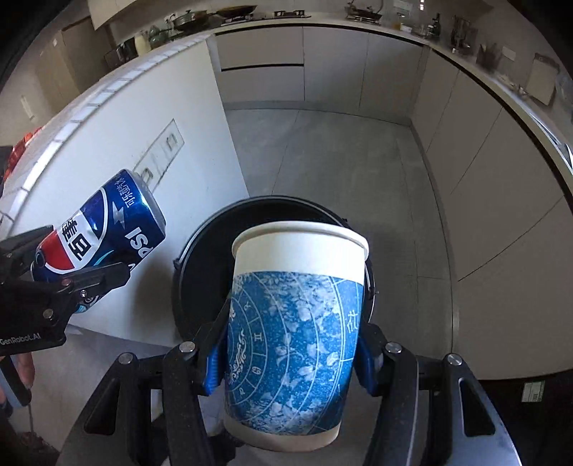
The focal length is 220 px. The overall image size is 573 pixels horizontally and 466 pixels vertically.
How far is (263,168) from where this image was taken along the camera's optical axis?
123.5cm

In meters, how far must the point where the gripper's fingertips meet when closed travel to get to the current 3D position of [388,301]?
0.872

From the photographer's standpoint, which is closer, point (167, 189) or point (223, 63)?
point (167, 189)

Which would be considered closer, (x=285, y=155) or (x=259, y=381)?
(x=259, y=381)

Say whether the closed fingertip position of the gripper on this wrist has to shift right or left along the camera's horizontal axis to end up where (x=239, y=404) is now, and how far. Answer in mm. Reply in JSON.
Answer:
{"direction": "left", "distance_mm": 20}

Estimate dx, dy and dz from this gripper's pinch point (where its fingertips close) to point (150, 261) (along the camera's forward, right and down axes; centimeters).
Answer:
(28.0, -29.9, -0.5)

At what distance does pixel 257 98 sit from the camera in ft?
4.882

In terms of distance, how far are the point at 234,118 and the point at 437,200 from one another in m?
1.587

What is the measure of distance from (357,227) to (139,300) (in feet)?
3.085

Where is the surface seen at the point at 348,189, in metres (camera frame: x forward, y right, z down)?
(1.133, 0.327, -0.315)

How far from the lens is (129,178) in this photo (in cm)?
11.7

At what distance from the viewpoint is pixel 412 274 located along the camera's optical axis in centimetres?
90.4

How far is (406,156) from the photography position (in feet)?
4.073

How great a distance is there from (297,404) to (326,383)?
0.013m

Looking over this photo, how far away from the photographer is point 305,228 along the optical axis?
0.266ft

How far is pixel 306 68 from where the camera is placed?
46.31 inches

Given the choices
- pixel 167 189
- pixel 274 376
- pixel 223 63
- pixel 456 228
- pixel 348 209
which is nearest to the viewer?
pixel 274 376

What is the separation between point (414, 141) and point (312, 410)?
178.4 centimetres

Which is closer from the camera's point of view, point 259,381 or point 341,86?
point 259,381

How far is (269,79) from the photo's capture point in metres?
1.301

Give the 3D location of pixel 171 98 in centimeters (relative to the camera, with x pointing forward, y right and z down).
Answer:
(34.3, -25.0, -32.1)

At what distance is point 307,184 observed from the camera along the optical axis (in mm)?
1158

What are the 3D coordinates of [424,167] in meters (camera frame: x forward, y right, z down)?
(1.196, 0.914, -0.536)

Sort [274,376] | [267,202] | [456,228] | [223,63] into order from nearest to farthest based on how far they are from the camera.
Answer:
[274,376] → [267,202] → [456,228] → [223,63]

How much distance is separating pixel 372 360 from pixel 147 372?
0.282 feet

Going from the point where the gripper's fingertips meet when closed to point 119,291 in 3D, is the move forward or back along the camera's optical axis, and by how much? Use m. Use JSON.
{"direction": "forward", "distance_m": 0.190}

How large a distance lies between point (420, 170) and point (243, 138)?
1.218 m
